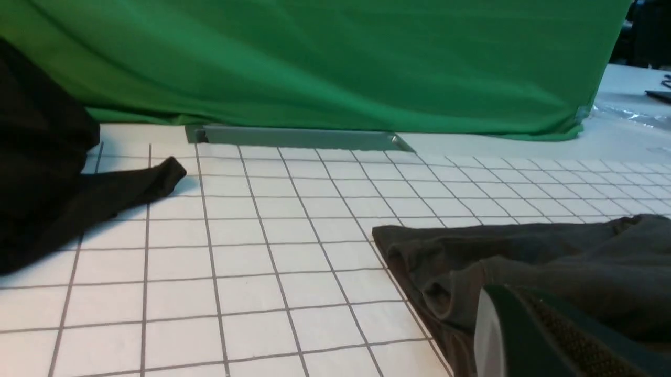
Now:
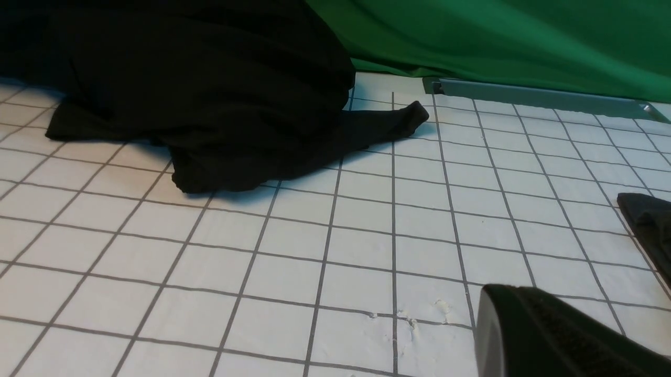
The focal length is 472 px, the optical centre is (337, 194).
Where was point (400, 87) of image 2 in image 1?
[160, 137]
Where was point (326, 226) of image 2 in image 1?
[55, 330]
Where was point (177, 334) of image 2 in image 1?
out of view
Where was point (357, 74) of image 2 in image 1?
[104, 128]
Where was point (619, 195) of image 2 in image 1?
[373, 229]
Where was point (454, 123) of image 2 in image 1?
[219, 174]
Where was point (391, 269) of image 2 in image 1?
[139, 368]
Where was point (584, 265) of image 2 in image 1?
[345, 310]
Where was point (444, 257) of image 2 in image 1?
[204, 336]
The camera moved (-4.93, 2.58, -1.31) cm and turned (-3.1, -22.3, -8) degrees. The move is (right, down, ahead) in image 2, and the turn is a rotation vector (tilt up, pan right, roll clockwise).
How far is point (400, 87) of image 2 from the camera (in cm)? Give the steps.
Same point in image 1: (160, 137)
Lens distortion: small
Corrected for the turn = (160, 137) rotated by (3.1, 22.3, 8) degrees = (361, 105)
Shift in x = 361 − 400 = -39 px
Pixels from centre = 361 − 337 = 24 px
Depth = (focal length × move right − pixels from centre × move ahead) ÷ shift = (472 × (-4.93) − 24 × (-1.31)) ÷ (-39) = (-2326.96 − (-31.44)) ÷ (-39) = -2295.52 ÷ (-39) = 58.9 cm
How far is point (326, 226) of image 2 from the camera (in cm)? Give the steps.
Same point in image 1: (55, 330)
Lens distortion: small
Corrected for the turn = (55, 330) rotated by (3.1, 22.3, 8) degrees = (256, 263)
Shift in x = 256 − 326 = -70 px
Pixels from centre = 256 − 337 = -81 px
Depth = (focal length × move right − pixels from centre × move ahead) ÷ shift = (472 × (-4.93) − (-81) × (-1.31)) ÷ (-70) = (-2326.96 − 106.11) ÷ (-70) = -2433.07 ÷ (-70) = 34.8 cm
